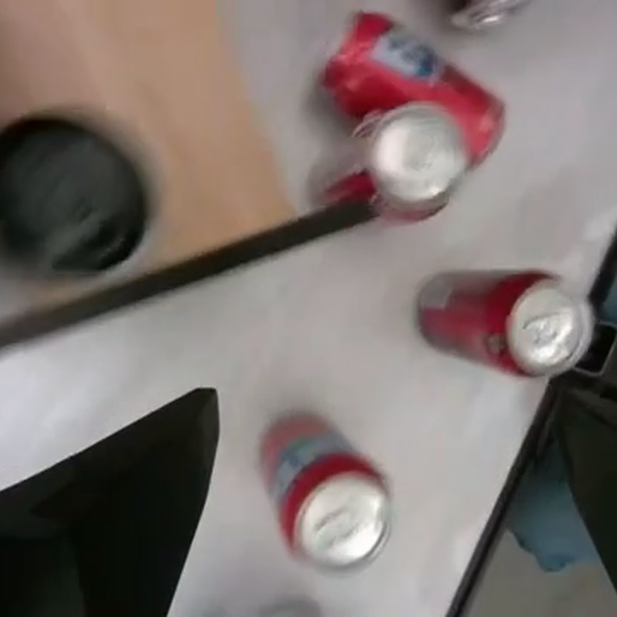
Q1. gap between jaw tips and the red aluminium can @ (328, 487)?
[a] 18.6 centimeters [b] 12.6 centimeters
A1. a

